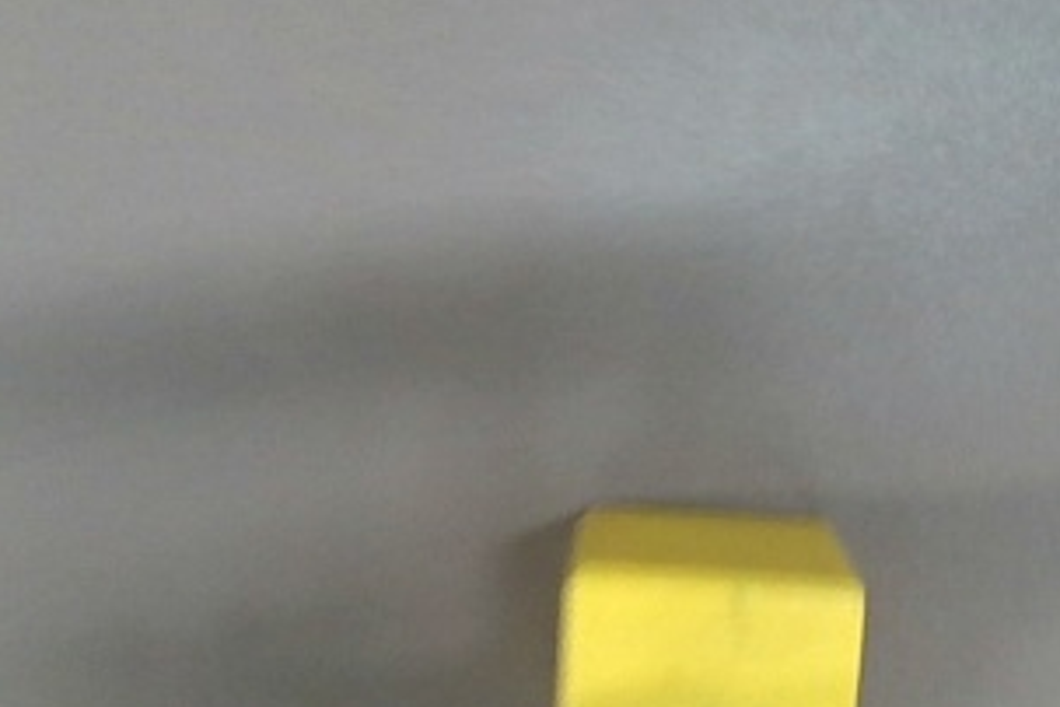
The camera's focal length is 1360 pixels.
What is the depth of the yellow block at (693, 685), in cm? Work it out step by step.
Real span ~ 4.9 cm
Edge pixels: (557, 675), (857, 699)
Apparent span = sqrt((857 - 557)**2 + (699 - 675)**2) = 301 px
Depth = focal length * real span / apparent span = 1360 * 4.9 / 301 = 22.1 cm
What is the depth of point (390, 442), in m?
0.27
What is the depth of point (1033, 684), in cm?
26.6
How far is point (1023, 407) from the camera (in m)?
0.26
